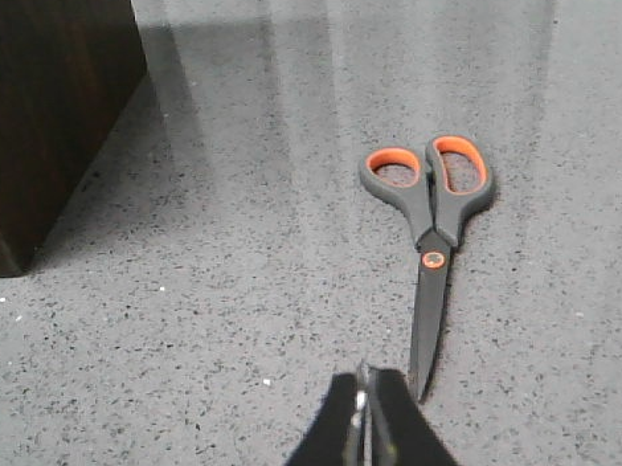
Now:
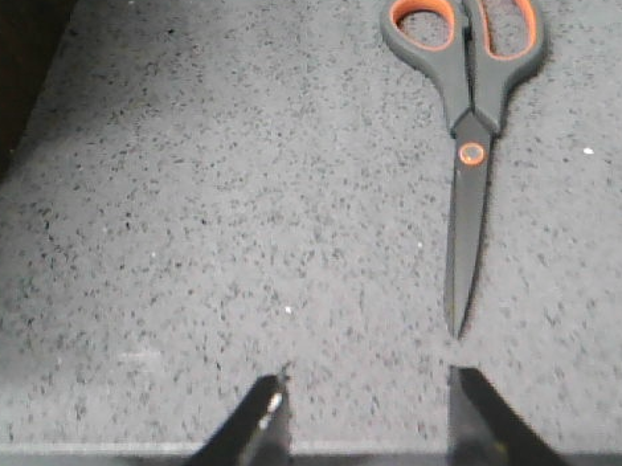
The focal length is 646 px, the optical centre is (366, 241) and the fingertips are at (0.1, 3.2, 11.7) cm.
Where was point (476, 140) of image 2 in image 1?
[437, 249]
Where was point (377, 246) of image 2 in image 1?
[350, 331]
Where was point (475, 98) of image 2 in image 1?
[437, 220]
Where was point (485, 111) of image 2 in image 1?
[445, 230]
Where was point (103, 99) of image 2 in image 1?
[117, 222]
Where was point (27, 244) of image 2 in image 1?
[32, 329]
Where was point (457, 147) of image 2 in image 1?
[421, 256]
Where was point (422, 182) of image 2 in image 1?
[392, 283]
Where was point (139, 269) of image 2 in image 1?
[133, 349]
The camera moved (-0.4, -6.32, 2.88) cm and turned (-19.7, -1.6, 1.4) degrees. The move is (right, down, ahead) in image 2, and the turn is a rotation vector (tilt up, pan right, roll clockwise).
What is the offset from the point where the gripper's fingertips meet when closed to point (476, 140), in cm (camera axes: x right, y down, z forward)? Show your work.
Same point in image 1: (437, 249)
Lens distortion: small
With the camera's turn undone = (437, 249) rotated by (19.7, 1.6, -1.4) degrees = (458, 16)
Disparity in y = 16 − 140 = -124 px
Pixels from centre = 16 − 241 = -225 px
Depth = (focal length × move down − pixels from centre × move ahead) / disparity = (646 × (-6.32) − (-225) × 2.88) / (-124) = (-4082.72 − (-648)) / (-124) = -3434.72 / (-124) = 27.7 cm
Right of the camera = (x − centre x) × depth / focal length = (476 − 366) × 27.7 / 646 = 4.7 cm
Down from the camera = (y − centre y) × depth / focal length = (140 − 241) × 27.7 / 646 = -4.3 cm
From the fingertips = (right, down, depth) − fingertips = (4.7, -4.3, 27.7) − (0.1, 3.2, 11.7) = (4.6, -7.5, 16.0) cm
Between the fingers? no
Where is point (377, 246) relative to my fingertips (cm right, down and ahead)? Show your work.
Same point in image 1: (350, 331)
Lens distortion: small
With the camera's turn undone = (350, 331) rotated by (19.7, 1.6, -1.4) degrees = (368, 107)
Disparity in y = 107 − 246 = -139 px
Pixels from centre = 107 − 241 = -134 px
Depth = (focal length × move down − pixels from centre × move ahead) / disparity = (646 × (-6.32) − (-134) × 2.88) / (-139) = (-4082.72 − (-385.92)) / (-139) = -3696.8 / (-139) = 26.6 cm
Right of the camera = (x − centre x) × depth / focal length = (377 − 366) × 26.6 / 646 = 0.5 cm
Down from the camera = (y − centre y) × depth / focal length = (246 − 241) × 26.6 / 646 = 0.2 cm
From the fingertips = (right, down, depth) − fingertips = (0.5, 0.2, 26.6) − (0.1, 3.2, 11.7) = (0.4, -3.0, 14.9) cm
Between the fingers? no
